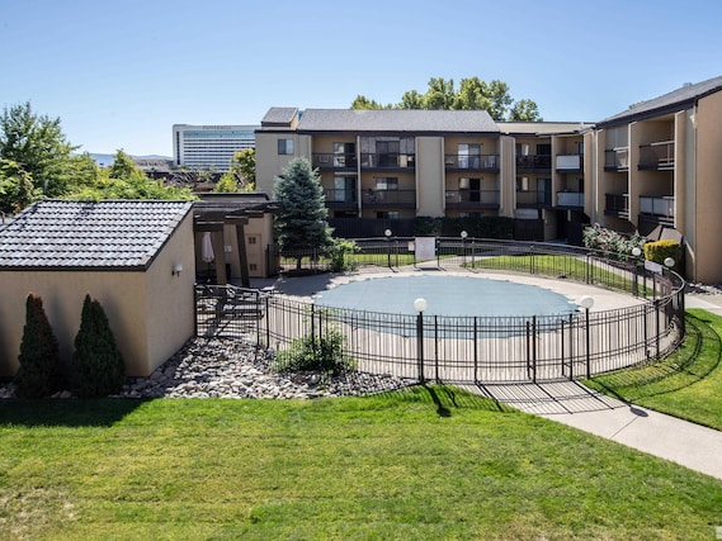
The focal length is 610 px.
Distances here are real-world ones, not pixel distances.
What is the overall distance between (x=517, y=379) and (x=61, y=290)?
9.81 meters

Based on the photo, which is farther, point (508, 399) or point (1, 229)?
point (1, 229)

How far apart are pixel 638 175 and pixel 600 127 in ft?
17.9

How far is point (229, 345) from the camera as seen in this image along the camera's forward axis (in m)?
15.3

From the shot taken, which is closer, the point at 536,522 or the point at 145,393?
the point at 536,522

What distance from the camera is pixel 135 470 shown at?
28.3 ft

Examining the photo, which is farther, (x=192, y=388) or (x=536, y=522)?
(x=192, y=388)

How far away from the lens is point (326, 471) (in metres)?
8.60

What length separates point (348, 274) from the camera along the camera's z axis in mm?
29252

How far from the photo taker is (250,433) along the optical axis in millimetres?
9881

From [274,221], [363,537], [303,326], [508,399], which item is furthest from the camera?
[274,221]

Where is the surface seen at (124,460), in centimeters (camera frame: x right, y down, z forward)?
(-347, 280, 892)

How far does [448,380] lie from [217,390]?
479cm

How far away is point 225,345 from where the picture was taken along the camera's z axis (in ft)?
50.2

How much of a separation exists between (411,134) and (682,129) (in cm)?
1831

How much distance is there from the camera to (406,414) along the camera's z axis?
10.8 meters

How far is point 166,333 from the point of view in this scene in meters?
13.9

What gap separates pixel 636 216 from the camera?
30286 mm

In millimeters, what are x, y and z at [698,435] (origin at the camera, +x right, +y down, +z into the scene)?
(5562, 2718, 9975)

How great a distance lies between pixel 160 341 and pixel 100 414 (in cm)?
289

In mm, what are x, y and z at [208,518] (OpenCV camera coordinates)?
(-1876, 3063, 7475)

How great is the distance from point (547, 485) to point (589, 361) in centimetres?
588

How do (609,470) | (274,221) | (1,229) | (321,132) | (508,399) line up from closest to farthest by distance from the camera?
(609,470), (508,399), (1,229), (274,221), (321,132)
